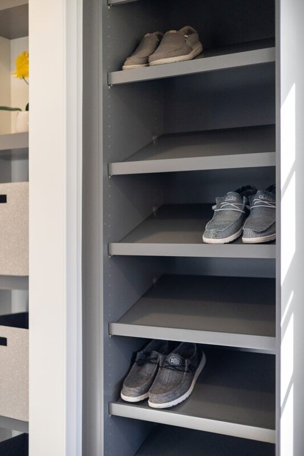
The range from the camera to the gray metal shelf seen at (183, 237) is 212 cm.
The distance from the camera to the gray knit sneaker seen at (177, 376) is 214 cm.
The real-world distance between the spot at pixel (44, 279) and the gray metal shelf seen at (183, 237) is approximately 42 cm.
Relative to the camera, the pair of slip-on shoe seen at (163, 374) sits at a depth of 214 cm.
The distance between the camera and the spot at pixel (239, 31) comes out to 239 cm.
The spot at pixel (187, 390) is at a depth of 210 cm.
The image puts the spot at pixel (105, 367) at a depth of 207 cm.
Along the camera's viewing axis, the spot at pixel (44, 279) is 207 cm out.
